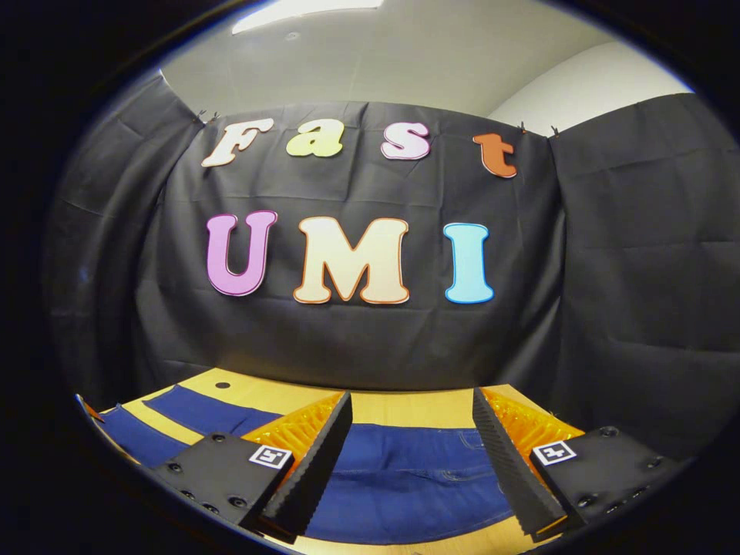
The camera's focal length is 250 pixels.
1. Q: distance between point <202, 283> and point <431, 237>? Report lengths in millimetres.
829 mm.
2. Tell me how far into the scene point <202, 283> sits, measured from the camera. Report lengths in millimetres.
734 mm.
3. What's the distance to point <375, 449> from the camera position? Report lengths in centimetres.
37.3 cm.
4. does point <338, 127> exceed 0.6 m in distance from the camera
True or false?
True.
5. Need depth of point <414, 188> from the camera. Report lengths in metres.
0.823 m.
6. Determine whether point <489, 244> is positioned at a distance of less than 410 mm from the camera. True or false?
False.
